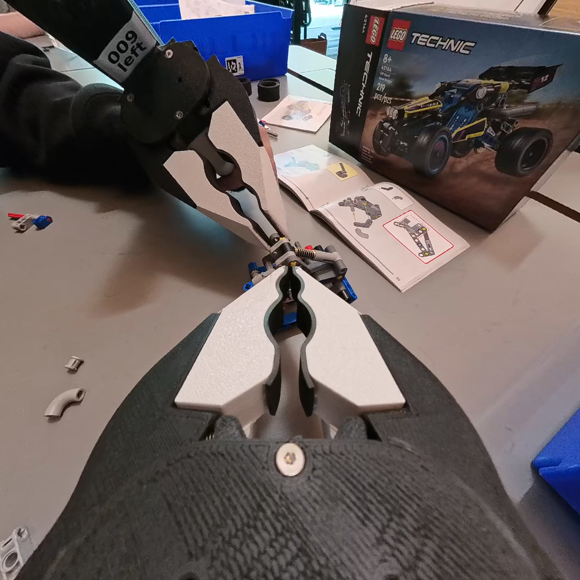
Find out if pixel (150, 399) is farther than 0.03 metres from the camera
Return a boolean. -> true
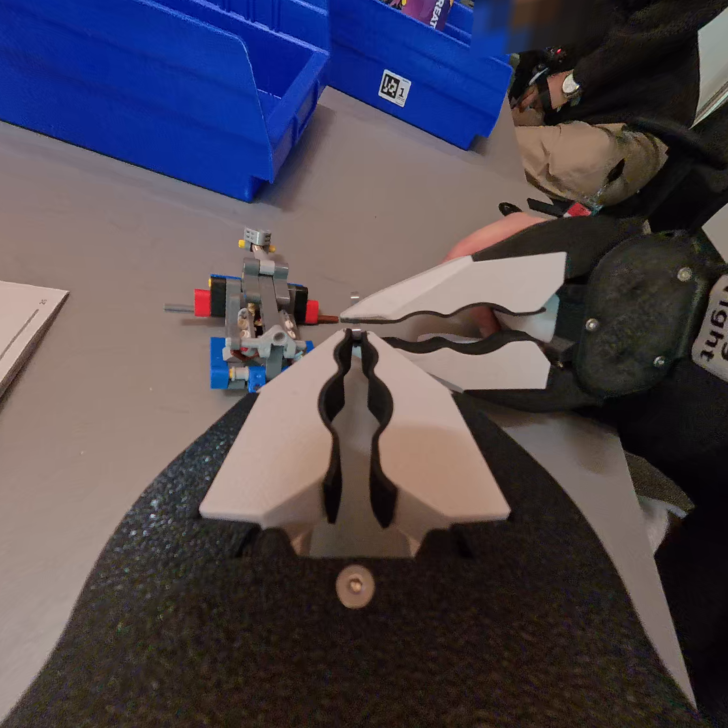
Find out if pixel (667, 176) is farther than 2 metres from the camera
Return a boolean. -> false
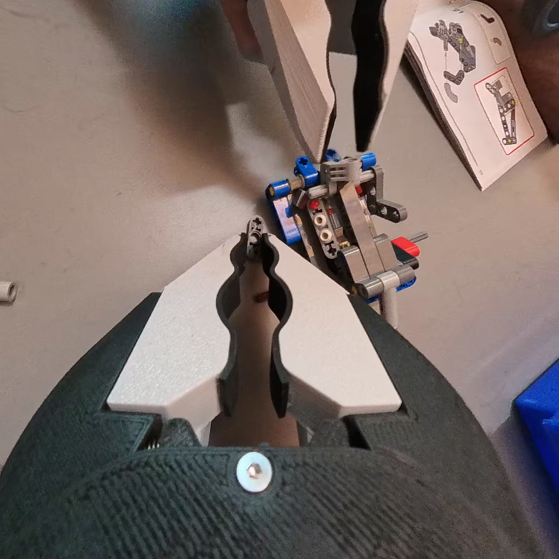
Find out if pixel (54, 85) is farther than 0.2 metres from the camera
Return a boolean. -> false
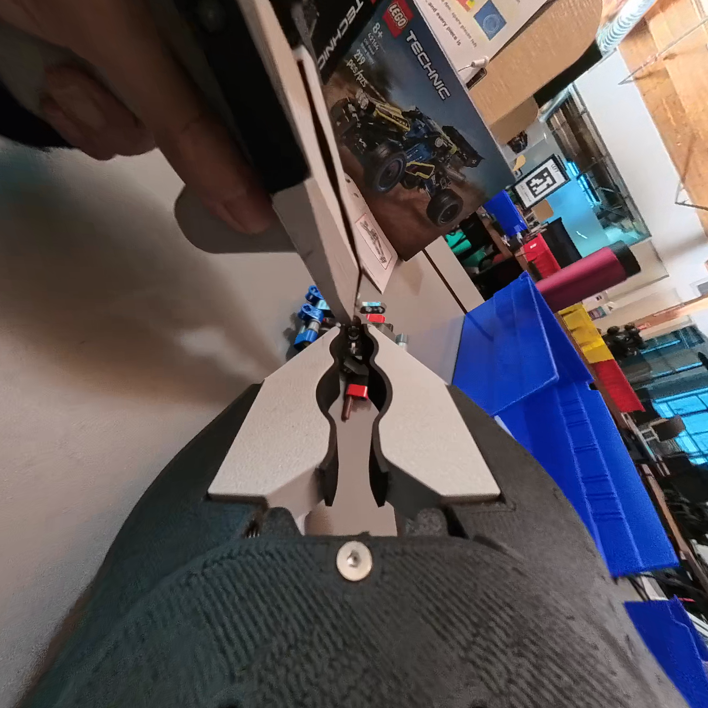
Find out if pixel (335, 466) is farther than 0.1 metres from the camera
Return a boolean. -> false
